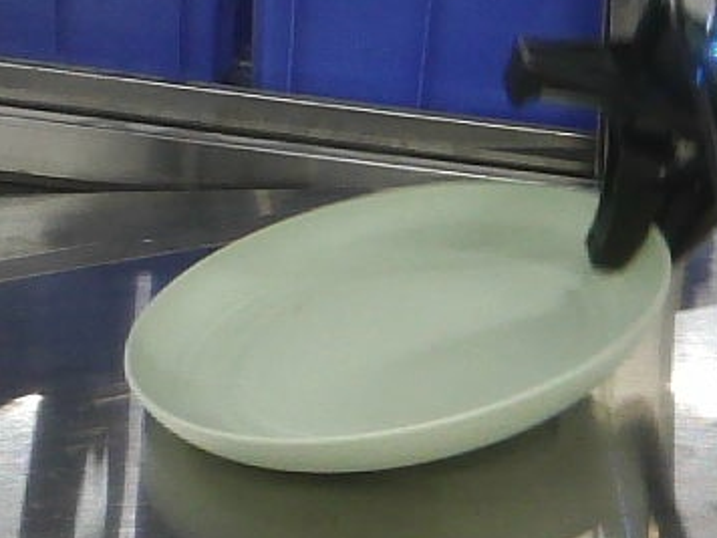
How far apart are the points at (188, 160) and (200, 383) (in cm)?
34.4
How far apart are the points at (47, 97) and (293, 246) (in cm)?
34.2
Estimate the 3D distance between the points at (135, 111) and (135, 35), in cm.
13.7
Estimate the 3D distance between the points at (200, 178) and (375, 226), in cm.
24.6
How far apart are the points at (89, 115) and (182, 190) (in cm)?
9.9
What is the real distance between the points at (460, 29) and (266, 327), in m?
0.385
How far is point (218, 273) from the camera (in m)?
0.469
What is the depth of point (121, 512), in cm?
33.6
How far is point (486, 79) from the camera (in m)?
0.763
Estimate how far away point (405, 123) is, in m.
0.748
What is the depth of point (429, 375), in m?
0.398
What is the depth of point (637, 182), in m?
0.379
